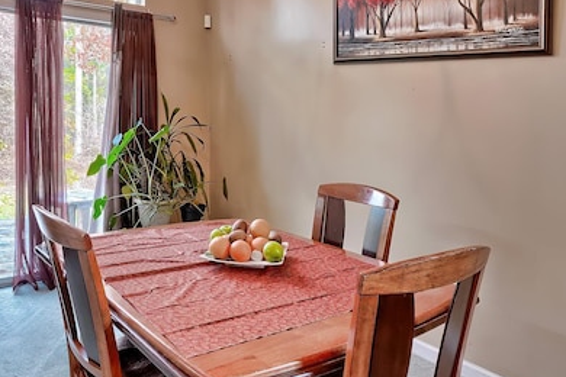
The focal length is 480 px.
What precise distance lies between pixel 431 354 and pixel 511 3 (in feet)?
6.14

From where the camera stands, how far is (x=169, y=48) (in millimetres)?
4057

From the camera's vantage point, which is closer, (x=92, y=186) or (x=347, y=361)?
(x=347, y=361)

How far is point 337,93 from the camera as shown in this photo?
123 inches

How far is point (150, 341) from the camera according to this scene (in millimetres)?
1200

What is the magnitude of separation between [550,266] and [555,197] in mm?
309

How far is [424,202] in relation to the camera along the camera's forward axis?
9.01 feet

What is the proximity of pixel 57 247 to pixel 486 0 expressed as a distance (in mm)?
2171

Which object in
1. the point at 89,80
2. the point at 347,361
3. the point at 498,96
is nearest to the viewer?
the point at 347,361

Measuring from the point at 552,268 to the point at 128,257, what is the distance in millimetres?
1852

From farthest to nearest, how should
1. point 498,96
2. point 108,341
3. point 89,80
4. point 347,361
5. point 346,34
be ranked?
point 89,80 → point 346,34 → point 498,96 → point 108,341 → point 347,361

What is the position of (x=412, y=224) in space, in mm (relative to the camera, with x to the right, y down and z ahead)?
(724, 190, 2814)

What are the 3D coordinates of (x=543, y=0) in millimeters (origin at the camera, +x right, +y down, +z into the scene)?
(1138, -831, 2141)

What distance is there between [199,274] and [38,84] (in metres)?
2.43

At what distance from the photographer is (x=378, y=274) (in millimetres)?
997

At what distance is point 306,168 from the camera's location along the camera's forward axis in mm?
3418

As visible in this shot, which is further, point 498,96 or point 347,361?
point 498,96

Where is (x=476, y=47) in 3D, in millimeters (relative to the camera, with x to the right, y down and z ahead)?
(946, -701, 2392)

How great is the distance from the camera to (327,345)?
3.92 ft

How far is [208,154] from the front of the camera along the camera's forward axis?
4.40 metres

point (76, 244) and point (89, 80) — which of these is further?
point (89, 80)

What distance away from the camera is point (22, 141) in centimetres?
326

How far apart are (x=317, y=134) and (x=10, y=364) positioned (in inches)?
88.3
